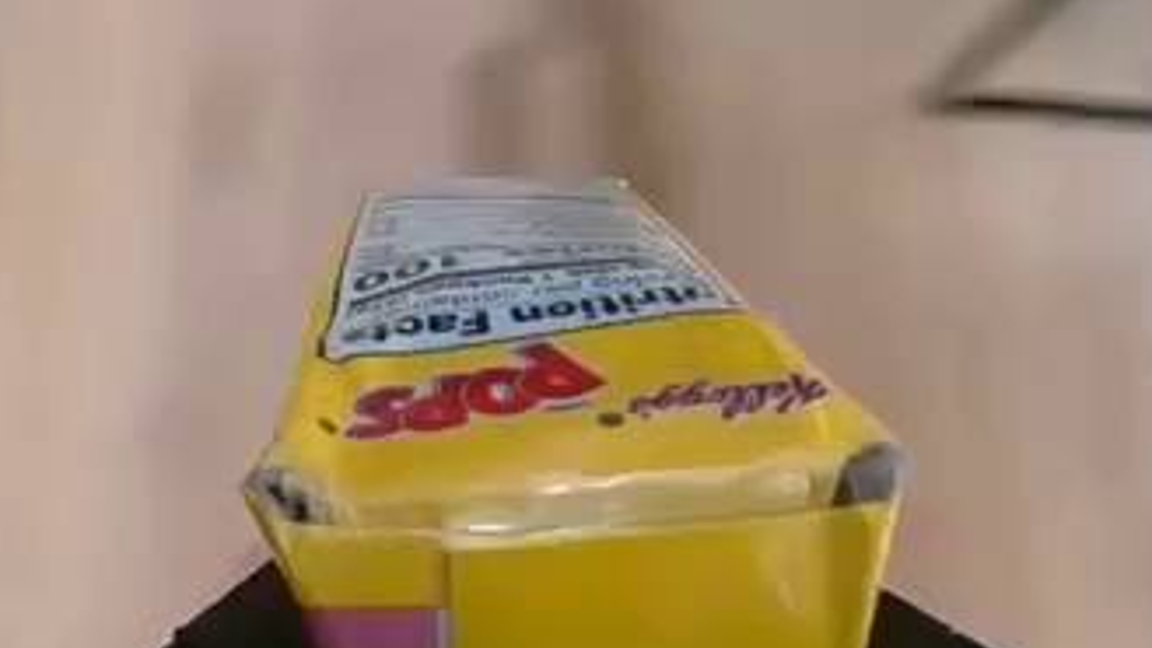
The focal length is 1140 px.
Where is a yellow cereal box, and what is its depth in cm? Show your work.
Position in the image: (572, 520)
Opposite edges: (281, 577), (884, 577)
Apparent size = 884 - 281 = 603 px
Actual size ≈ 3.5 cm
Depth = focal length × actual size / apparent size = 1140 × 3.5 / 603 = 6.6 cm
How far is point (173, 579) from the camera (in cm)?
37.2
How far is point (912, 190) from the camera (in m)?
0.462
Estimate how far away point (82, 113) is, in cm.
43.0
